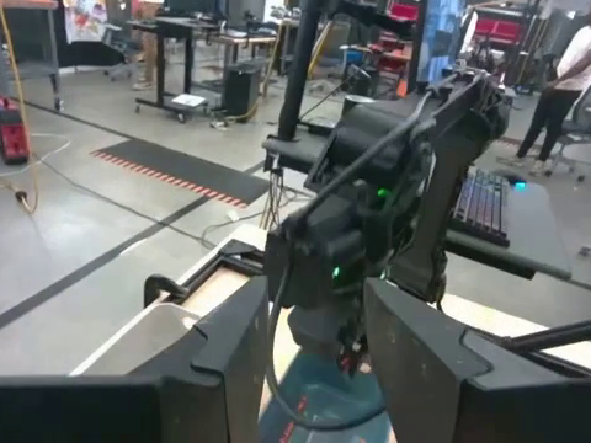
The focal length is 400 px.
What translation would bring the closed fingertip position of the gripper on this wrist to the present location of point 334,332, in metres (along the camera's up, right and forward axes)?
(-0.073, 0.026, 0.224)

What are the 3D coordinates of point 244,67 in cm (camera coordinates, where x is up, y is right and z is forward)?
(170.4, -56.6, 438.6)

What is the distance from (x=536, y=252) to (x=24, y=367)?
1741mm

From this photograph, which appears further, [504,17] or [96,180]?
[504,17]

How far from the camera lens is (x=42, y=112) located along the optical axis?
3840 millimetres

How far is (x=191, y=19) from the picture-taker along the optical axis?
4.181 metres

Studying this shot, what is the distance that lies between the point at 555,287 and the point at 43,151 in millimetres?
3838

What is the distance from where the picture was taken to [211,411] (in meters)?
0.048

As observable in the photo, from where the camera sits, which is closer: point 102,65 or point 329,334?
point 329,334

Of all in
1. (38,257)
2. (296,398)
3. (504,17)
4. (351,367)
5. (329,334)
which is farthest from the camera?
(504,17)

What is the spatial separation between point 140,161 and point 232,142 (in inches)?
38.48

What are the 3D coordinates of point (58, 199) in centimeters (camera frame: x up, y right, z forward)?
(14.0, -154.1, 252.6)

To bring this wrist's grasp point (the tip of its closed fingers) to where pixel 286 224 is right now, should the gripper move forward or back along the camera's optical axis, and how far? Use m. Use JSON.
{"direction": "forward", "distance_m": 0.184}

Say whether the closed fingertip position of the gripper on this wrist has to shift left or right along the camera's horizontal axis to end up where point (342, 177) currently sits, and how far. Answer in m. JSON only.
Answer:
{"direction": "right", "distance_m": 0.030}

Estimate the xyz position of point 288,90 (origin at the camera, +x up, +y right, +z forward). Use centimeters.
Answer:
(34.9, -1.9, 106.5)

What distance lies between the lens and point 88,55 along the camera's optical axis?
16.776 ft

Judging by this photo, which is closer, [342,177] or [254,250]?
[342,177]

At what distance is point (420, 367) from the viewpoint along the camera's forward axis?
0.238 feet

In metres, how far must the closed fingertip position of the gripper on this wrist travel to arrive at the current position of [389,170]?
0.217

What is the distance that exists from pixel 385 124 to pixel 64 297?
1.934 metres

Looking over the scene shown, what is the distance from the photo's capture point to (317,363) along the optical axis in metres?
0.571

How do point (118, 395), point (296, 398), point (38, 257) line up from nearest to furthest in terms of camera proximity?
point (118, 395) < point (296, 398) < point (38, 257)

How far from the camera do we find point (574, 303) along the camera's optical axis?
2.456 metres

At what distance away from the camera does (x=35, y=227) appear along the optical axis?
224.1 centimetres

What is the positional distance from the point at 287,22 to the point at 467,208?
15.986 feet

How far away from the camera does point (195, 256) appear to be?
2246 millimetres

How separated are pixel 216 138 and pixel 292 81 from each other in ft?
9.921
